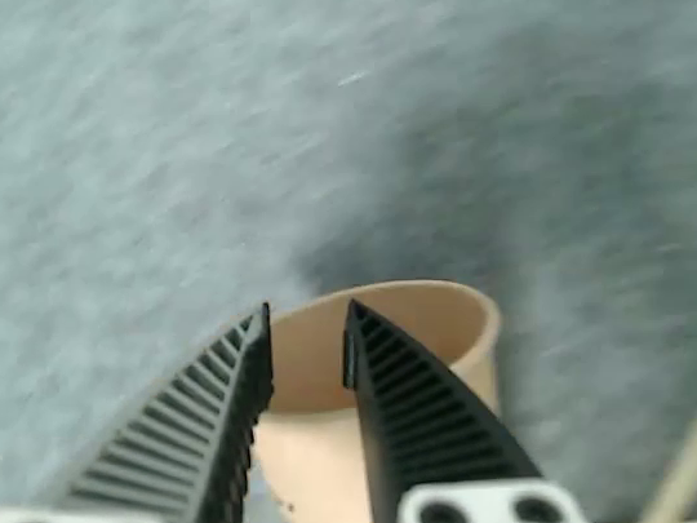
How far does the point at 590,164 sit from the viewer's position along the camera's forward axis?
189 mm

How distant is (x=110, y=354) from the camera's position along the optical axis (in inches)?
8.86

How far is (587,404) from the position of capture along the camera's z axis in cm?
19.0

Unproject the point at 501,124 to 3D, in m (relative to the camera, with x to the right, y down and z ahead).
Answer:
(0.051, -0.045, 0.195)

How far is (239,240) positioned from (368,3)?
0.318 ft

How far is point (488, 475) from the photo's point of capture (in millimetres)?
87

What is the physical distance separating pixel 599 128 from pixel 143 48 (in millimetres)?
168

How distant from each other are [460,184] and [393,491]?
0.431 ft

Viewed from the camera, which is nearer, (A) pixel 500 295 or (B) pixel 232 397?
(B) pixel 232 397

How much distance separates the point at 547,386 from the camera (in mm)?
192

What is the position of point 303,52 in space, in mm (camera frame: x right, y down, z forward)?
(-16, -76, 212)

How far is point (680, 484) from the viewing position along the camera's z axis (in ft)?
0.605

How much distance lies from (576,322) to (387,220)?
0.229 feet

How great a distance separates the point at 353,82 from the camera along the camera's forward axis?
0.682 ft

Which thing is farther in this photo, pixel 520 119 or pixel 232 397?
pixel 520 119

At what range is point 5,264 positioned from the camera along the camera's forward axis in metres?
0.233

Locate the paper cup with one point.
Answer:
[436, 329]

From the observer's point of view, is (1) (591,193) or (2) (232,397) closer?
(2) (232,397)
